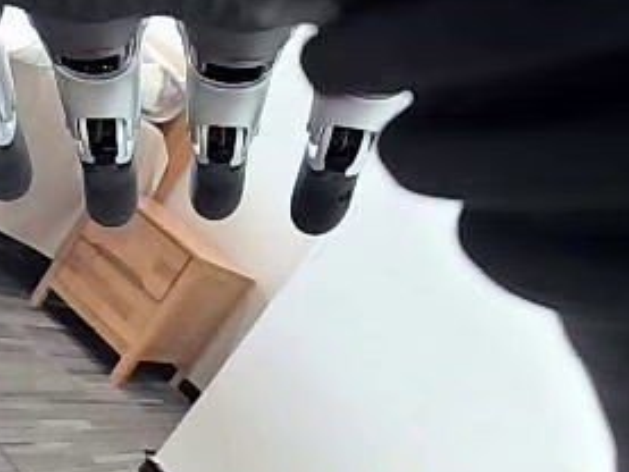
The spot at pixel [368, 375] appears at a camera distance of 1.4 metres.
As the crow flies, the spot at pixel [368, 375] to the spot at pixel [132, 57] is 1.3 metres.
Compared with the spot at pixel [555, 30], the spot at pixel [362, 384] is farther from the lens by 1.3 metres.
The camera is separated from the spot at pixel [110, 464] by 1.2 metres.
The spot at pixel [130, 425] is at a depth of 1.4 metres.
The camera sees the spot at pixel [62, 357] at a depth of 1.5 metres.
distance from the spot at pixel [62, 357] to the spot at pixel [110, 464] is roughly 0.3 metres
